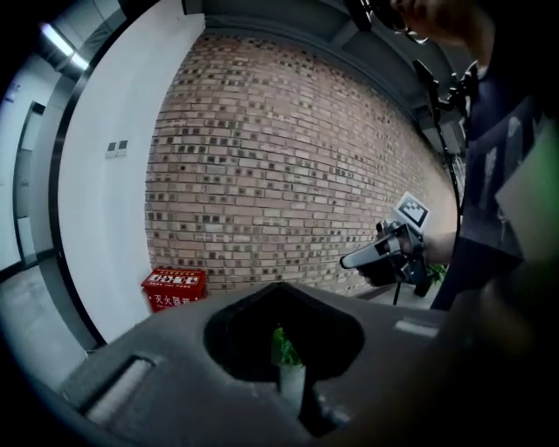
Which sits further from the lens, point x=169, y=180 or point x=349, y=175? Point x=349, y=175
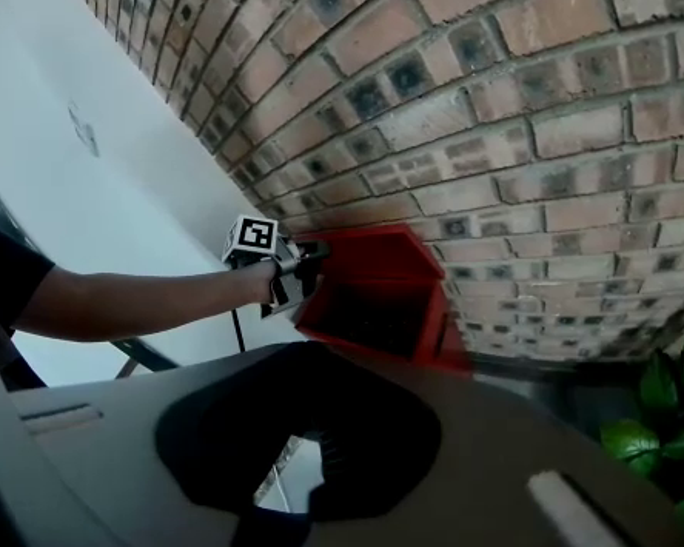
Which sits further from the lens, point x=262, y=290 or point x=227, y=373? Point x=262, y=290
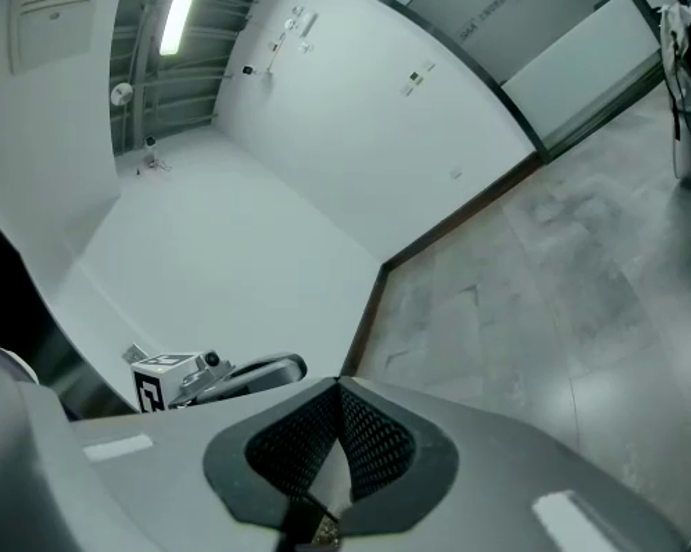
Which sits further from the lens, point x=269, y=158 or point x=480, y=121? Point x=269, y=158
